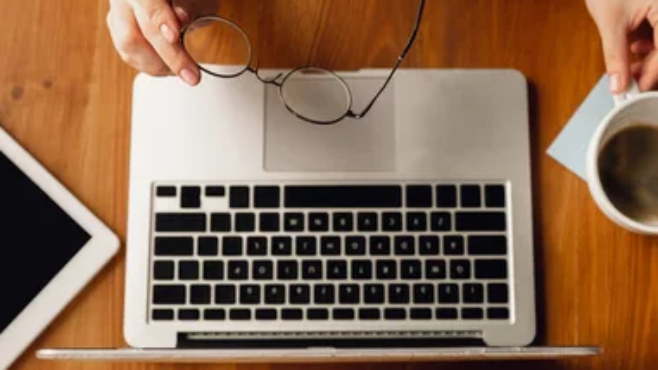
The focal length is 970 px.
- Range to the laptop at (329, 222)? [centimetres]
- 71.4 centimetres
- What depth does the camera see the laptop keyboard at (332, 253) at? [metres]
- 0.710 metres
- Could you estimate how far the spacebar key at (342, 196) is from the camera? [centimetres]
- 71.9 centimetres
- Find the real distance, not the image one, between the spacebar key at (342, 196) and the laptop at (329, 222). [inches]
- 0.9 inches
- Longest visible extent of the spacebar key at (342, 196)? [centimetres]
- 8.6 centimetres
